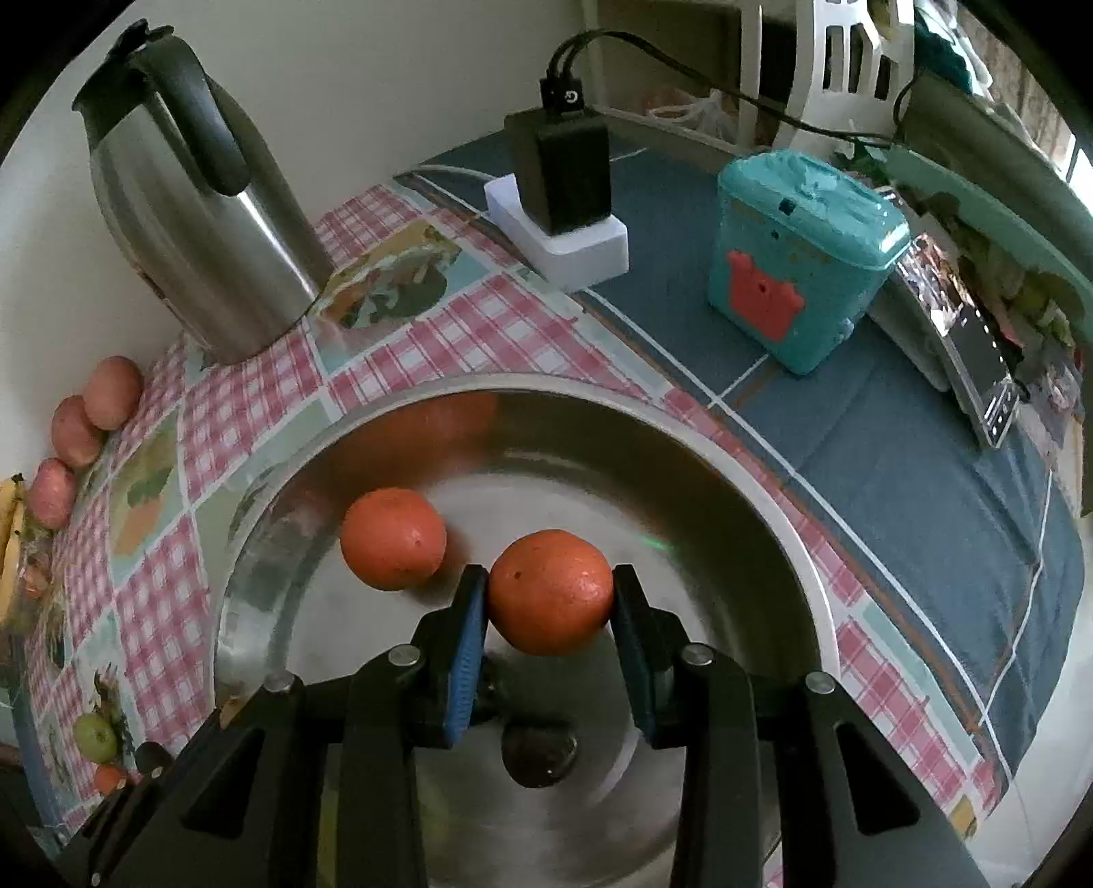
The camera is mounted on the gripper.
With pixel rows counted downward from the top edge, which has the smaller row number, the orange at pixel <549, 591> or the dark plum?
The orange.

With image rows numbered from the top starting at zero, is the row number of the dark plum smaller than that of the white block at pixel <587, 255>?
No.

